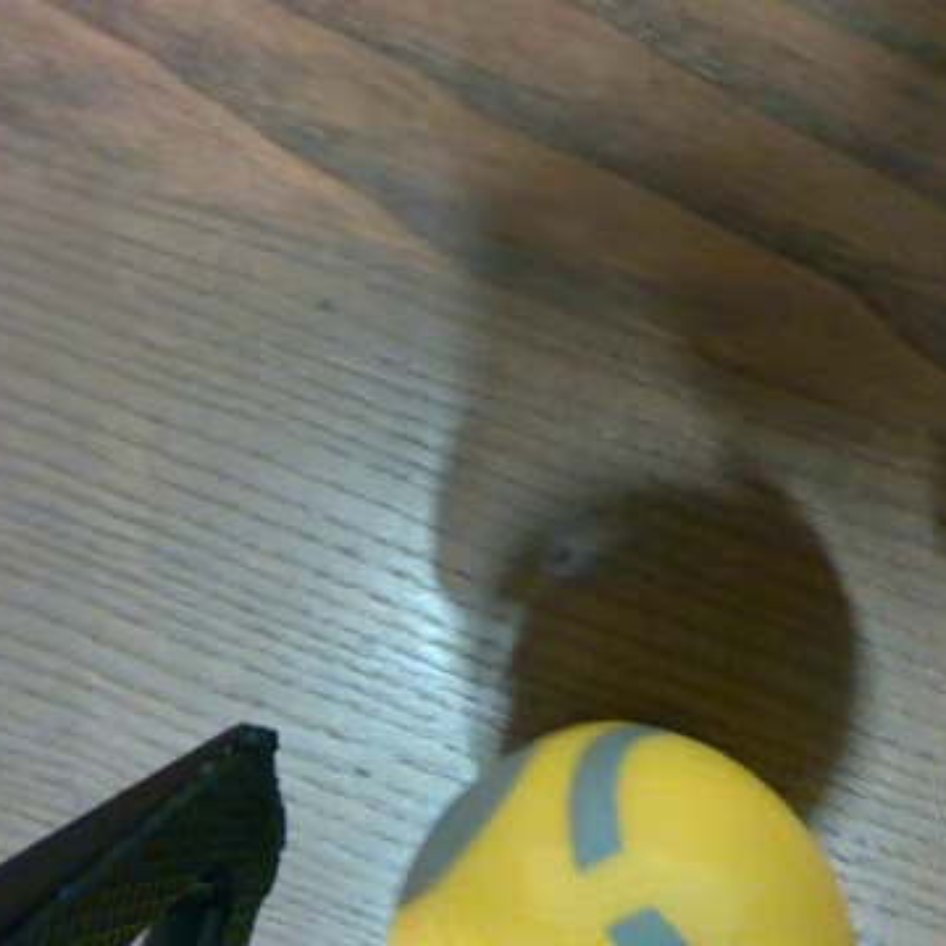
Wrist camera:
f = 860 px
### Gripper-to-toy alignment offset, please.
Right 2 millimeters, down 3 millimeters

